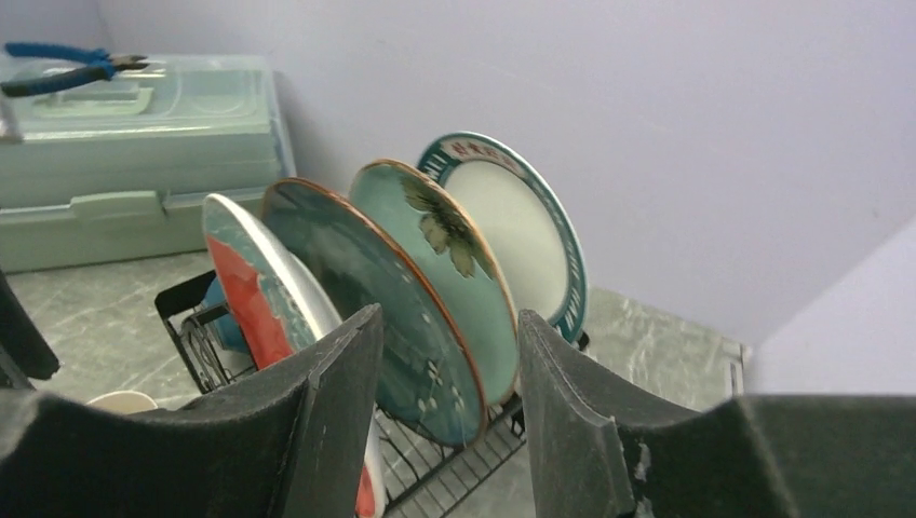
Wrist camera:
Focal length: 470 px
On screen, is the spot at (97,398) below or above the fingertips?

The spot at (97,398) appears below the fingertips in the picture.

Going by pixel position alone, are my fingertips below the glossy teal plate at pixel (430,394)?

No.

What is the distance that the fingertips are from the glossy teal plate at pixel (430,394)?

Close to 0.192 m.

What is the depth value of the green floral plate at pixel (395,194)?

Roughly 0.344 m from the viewpoint.

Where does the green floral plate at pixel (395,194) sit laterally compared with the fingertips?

0.047 m to the left, approximately.

